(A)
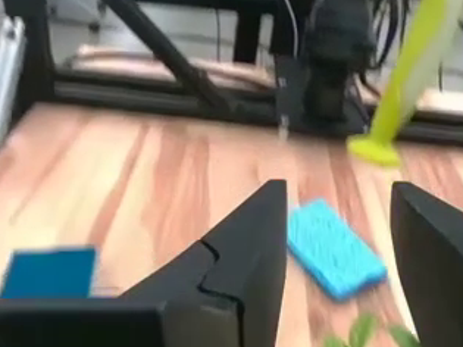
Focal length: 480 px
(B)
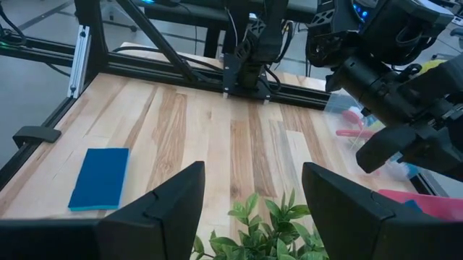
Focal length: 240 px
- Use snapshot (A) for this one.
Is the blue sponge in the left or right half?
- Right
